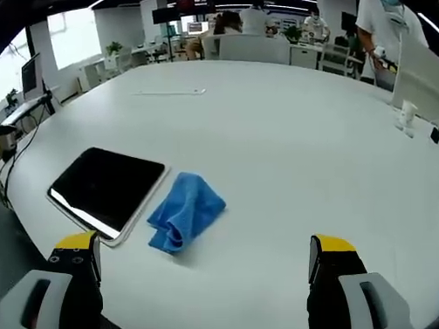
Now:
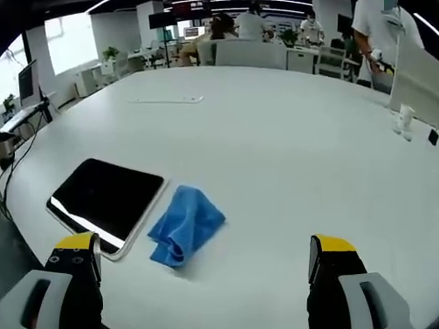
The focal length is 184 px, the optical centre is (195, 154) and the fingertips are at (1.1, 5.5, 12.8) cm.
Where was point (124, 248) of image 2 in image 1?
[123, 234]
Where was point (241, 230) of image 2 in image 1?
[241, 220]
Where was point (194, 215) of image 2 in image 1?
[193, 201]
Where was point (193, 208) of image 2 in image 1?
[193, 194]
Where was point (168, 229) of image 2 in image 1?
[168, 214]
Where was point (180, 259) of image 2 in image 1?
[178, 245]
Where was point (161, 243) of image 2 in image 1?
[159, 228]
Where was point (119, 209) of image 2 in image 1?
[118, 197]
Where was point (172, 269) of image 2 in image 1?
[170, 255]
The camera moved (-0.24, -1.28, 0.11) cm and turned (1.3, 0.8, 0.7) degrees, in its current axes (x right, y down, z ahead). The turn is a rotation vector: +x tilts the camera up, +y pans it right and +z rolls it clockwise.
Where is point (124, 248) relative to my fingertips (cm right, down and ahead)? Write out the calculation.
Match in image 1: (123, 234)
Lens distortion: too large to triangulate
Depth by eye ≈ 20.4 cm
Right of the camera ≈ -9.2 cm
Down from the camera ≈ 12.2 cm
Offset = (right, down, depth) − fingertips = (-9.2, 12.2, 20.4) − (1.1, 5.5, 12.8) = (-10.3, 6.7, 7.6) cm
Would closing now pinch that exact spot? no
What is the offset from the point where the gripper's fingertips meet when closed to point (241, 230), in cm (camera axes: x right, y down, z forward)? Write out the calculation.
Match in image 1: (241, 220)
Lens distortion: small
Without the rotation = (241, 220) rotated by (-1.3, -0.8, -0.7) degrees = (239, 224)
Shift in y = 224 − 230 = -6 px, too small to triangulate
Depth by eye ≈ 21.8 cm
Right of the camera ≈ 5.9 cm
Down from the camera ≈ 9.8 cm
Offset = (right, down, depth) − fingertips = (5.9, 9.8, 21.8) − (1.1, 5.5, 12.8) = (4.8, 4.3, 9.0) cm
Would closing now pinch that exact spot? no
